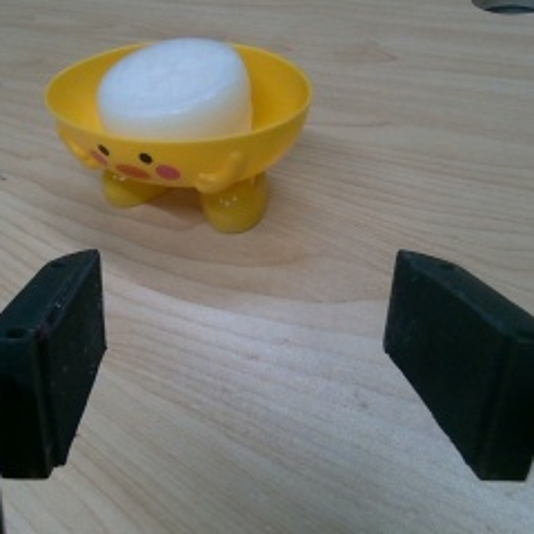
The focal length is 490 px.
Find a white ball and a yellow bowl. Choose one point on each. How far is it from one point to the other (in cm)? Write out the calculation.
White ball: at (172, 94), depth ≈ 18.8 cm
Yellow bowl: at (219, 165), depth ≈ 18.6 cm
Gap across the image ≈ 3.4 cm
Depth gap = 18.8 - 18.6 = 0.2 cm
Straight-line distance = √(gap across the image² + depth gap²) = √(3.4² + 0.2²) = 3.4 cm
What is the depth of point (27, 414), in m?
0.070
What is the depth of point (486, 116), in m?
0.239
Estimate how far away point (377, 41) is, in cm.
30.4
